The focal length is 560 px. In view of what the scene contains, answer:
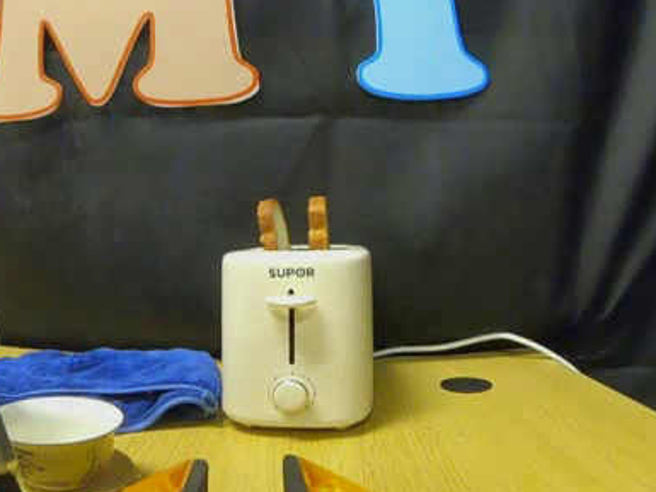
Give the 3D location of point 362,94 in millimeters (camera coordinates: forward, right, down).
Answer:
(611, 43, -199)

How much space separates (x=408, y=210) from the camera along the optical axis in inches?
24.60

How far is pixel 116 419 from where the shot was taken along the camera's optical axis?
28.9 cm

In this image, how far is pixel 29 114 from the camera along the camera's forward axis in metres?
0.59

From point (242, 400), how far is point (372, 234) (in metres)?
0.29

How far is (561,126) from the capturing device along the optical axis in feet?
1.99

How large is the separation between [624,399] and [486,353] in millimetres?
230

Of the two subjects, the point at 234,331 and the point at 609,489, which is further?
the point at 234,331

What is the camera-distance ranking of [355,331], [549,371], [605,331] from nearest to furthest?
[355,331] < [549,371] < [605,331]

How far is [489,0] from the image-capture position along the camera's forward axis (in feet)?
1.97

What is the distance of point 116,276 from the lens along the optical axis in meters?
0.64

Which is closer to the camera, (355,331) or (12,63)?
(355,331)

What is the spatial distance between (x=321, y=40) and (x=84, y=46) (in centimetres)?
29.2

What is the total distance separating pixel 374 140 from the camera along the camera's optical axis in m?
0.62

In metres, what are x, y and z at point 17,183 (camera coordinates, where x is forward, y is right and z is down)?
(0.607, -0.391, -0.090)

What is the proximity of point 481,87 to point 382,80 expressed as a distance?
0.12 metres

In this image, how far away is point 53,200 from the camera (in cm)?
61.2

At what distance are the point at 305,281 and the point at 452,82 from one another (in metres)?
0.36

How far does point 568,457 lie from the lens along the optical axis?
0.33 m

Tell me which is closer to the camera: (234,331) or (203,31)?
(234,331)

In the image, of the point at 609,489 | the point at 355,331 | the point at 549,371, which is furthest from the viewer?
the point at 549,371

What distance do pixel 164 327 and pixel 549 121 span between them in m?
0.56

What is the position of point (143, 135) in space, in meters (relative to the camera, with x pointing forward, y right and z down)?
(0.605, -0.215, -0.149)
